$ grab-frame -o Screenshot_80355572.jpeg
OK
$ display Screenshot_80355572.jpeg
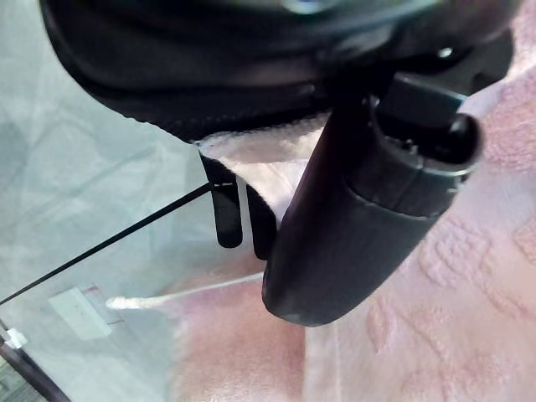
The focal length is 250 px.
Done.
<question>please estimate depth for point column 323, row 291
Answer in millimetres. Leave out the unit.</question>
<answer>69</answer>
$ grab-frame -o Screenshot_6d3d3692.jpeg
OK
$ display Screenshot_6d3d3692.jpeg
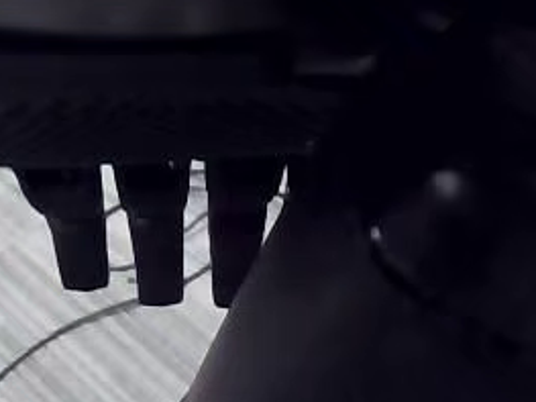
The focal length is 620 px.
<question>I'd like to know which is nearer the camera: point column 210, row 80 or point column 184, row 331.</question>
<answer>point column 210, row 80</answer>
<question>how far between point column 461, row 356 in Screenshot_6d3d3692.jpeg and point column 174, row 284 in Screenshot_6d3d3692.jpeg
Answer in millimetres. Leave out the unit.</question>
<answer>98</answer>
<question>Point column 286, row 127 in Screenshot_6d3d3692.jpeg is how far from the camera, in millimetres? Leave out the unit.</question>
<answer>64</answer>
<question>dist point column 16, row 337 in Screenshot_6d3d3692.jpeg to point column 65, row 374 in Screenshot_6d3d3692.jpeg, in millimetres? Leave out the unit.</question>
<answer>88</answer>
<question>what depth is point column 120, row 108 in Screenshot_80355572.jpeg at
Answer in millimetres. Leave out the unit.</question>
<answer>62</answer>
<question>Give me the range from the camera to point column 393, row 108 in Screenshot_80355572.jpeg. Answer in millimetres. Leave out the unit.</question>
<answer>49</answer>
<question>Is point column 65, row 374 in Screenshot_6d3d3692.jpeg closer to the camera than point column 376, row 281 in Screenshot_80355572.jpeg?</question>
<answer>no</answer>
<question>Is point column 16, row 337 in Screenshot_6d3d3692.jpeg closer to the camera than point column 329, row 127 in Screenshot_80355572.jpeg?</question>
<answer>no</answer>
